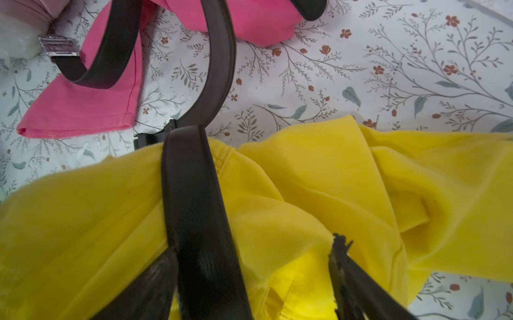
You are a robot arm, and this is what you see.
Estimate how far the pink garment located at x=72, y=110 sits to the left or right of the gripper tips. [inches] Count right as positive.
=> -12.0
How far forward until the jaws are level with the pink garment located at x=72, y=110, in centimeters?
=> 23.3
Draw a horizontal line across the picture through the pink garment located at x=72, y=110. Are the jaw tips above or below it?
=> below
